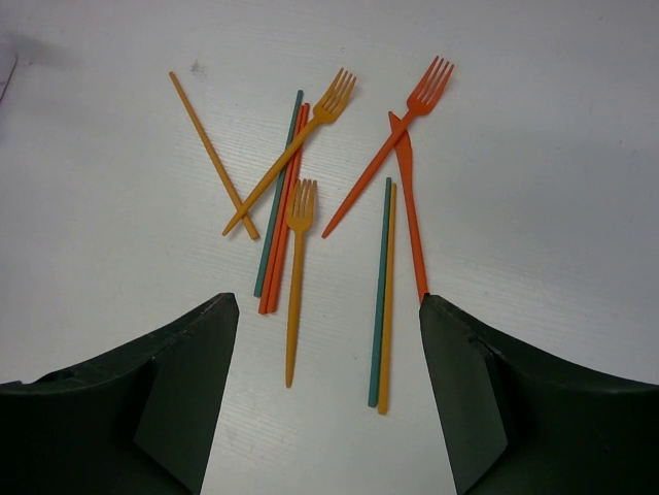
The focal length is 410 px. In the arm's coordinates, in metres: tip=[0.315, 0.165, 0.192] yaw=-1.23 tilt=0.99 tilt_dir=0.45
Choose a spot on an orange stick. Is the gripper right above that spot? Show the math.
Orange stick: pixel (273, 298)
Going straight down, the gripper lands at: (366, 299)
Error right in the image ≈ -0.079 m
Error up in the image ≈ 0.002 m
Image right, in the arm's axes = (cos(yaw), sin(yaw)) = (cos(-1.23), sin(-1.23)) = (0.334, -0.942)
Image up, in the arm's axes = (-sin(yaw), cos(yaw)) = (0.942, 0.334)
Move = error right × image right + error up × image up = -0.079 × (0.334, -0.942) + 0.002 × (0.942, 0.334) = (-0.025, 0.075) m
New position = tip + move = (0.315, 0.165) + (-0.025, 0.075) = (0.290, 0.240) m
Length of the move = √((-0.025)² + 0.075²) = 0.079 m
Lined up (within 0.02 m)? 0.079 ≥ 0.02, so no
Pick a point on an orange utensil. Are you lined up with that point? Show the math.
Orange utensil: pixel (428, 90)
Going straight down, the gripper lands at: (366, 299)
Error right in the image ≈ 0.056 m
Error up in the image ≈ 0.176 m
Image right, in the arm's axes = (cos(yaw), sin(yaw)) = (cos(-1.23), sin(-1.23)) = (0.334, -0.942)
Image up, in the arm's axes = (-sin(yaw), cos(yaw)) = (0.942, 0.334)
Move = error right × image right + error up × image up = 0.056 × (0.334, -0.942) + 0.176 × (0.942, 0.334) = (0.184, 0.006) m
New position = tip + move = (0.315, 0.165) + (0.184, 0.006) = (0.499, 0.171) m
Length of the move = √(0.184² + 0.006²) = 0.184 m
Lined up (within 0.02 m)? 0.184 ≥ 0.02, so no
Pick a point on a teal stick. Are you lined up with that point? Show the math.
Teal stick: pixel (299, 100)
Going straight down, the gripper lands at: (366, 299)
Error right in the image ≈ -0.057 m
Error up in the image ≈ 0.176 m
Image right, in the arm's axes = (cos(yaw), sin(yaw)) = (cos(-1.23), sin(-1.23)) = (0.334, -0.942)
Image up, in the arm's axes = (-sin(yaw), cos(yaw)) = (0.942, 0.334)
Move = error right × image right + error up × image up = -0.057 × (0.334, -0.942) + 0.176 × (0.942, 0.334) = (0.147, 0.112) m
New position = tip + move = (0.315, 0.165) + (0.147, 0.112) = (0.462, 0.277) m
Length of the move = √(0.147² + 0.112²) = 0.185 m
Lined up (within 0.02 m)? 0.185 ≥ 0.02, so no
